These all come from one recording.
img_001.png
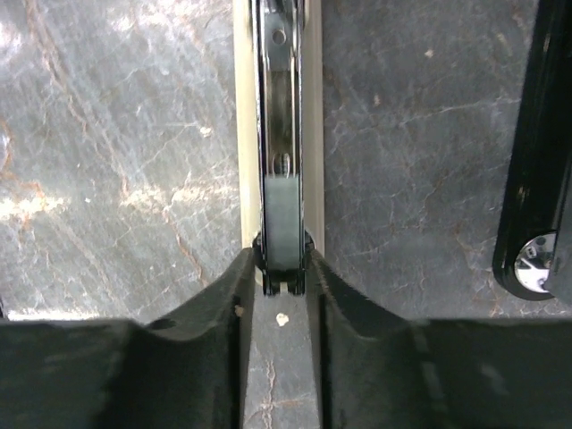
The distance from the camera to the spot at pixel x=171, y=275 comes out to 17.3 cm.
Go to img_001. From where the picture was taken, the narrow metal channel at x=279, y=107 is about 11.9 cm away.
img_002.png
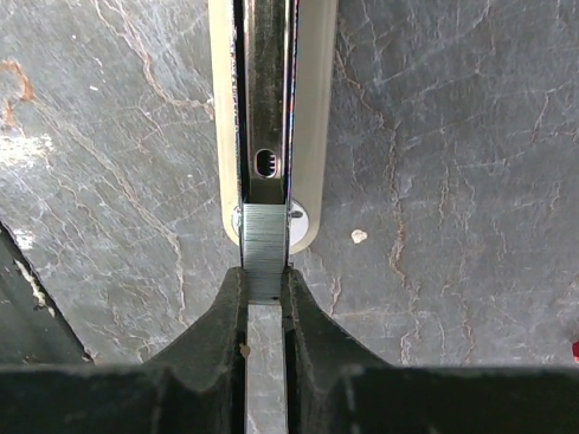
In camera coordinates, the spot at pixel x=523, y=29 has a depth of 12.9 cm.
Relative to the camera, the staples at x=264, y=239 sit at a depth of 13.7 cm.
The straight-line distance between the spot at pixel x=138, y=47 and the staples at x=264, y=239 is 6.9 cm.
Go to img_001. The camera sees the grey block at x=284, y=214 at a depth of 13.2 cm.
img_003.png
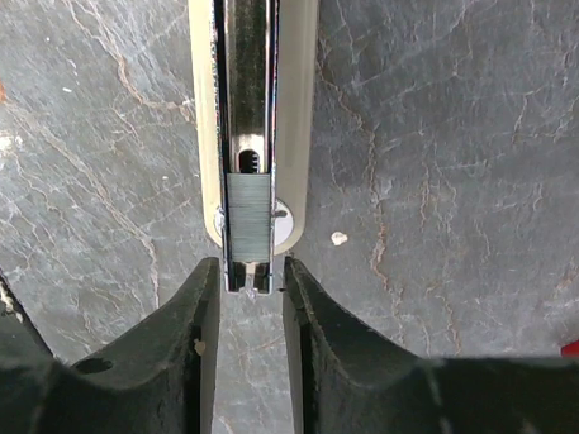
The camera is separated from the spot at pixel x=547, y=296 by 21.5 cm.
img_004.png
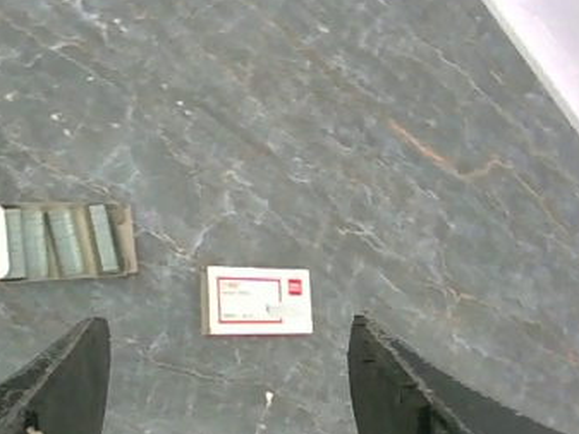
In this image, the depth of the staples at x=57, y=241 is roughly 34.5 cm.
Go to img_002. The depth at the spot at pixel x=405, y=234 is 18.4 cm.
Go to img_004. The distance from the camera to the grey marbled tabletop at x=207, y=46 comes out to 42.9 cm.
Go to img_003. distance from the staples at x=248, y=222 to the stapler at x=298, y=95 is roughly 3.7 cm
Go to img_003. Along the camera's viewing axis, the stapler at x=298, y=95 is 13.7 cm out.
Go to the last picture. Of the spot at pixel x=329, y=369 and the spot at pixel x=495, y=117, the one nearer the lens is the spot at pixel x=329, y=369.
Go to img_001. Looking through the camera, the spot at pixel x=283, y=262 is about 13.9 cm away.
